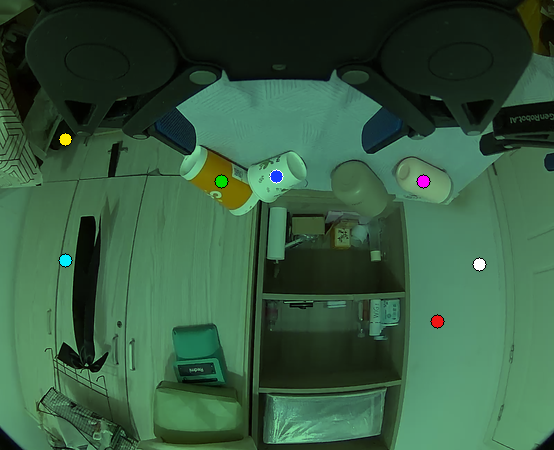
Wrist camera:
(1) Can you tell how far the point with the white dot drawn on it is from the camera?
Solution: The camera is 43.2 inches from the point with the white dot drawn on it.
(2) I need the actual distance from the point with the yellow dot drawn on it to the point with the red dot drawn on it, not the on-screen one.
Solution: Roughly 79.0 inches in a straight line.
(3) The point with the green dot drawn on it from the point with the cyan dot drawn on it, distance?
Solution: It's about 31.8 inches.
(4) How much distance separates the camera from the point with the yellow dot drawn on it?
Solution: Close to 33.9 inches.
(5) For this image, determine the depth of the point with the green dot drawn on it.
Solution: It's about 16.7 inches away.
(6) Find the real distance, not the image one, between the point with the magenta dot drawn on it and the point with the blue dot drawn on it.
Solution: It's about 9.9 inches.
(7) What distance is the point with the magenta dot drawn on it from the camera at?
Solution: Roughly 15.3 inches from the viewpoint.
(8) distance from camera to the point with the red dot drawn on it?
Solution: 40.2 inches from the camera.
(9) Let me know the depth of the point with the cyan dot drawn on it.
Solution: The depth is 28.0 inches.
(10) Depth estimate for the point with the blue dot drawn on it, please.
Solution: Maybe 16.2 inches.
